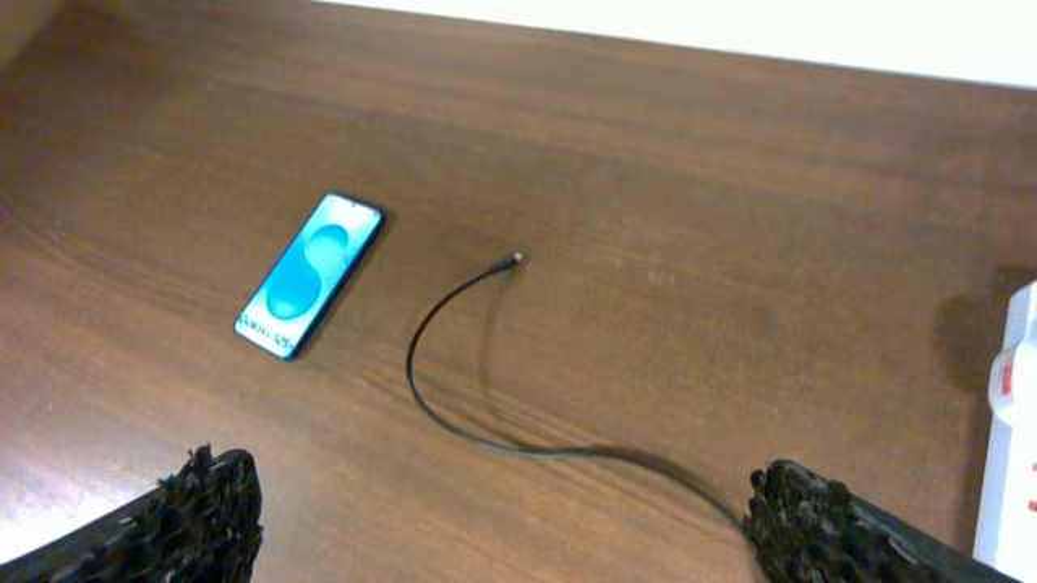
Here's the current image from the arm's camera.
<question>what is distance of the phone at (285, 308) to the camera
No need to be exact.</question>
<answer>approximately 0.47 m</answer>
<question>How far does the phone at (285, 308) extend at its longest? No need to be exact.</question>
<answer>approximately 0.16 m</answer>
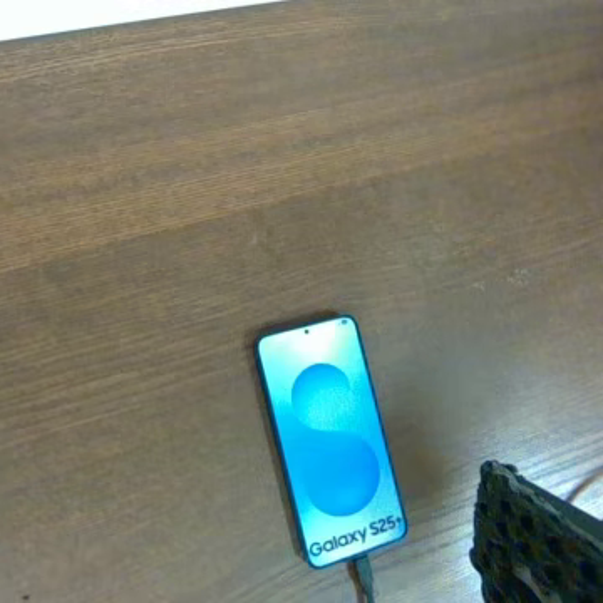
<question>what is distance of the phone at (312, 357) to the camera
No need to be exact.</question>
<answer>approximately 0.37 m</answer>
